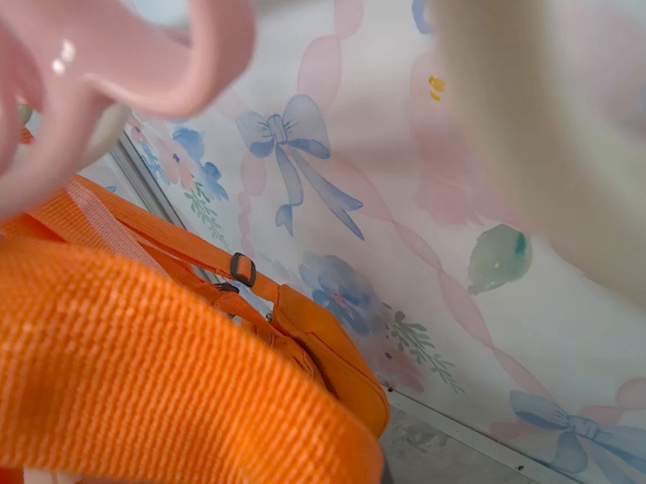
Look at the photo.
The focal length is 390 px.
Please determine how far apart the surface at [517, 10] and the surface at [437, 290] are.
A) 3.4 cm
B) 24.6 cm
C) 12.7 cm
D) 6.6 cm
B
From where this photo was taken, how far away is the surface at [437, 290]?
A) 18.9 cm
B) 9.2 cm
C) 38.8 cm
C
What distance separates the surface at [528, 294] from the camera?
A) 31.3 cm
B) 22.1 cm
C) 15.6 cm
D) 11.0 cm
A
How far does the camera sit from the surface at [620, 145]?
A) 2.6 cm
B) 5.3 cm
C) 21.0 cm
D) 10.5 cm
C
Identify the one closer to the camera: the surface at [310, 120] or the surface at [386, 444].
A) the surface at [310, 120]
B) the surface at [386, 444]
A
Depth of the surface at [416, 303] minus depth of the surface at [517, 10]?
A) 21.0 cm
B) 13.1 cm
A
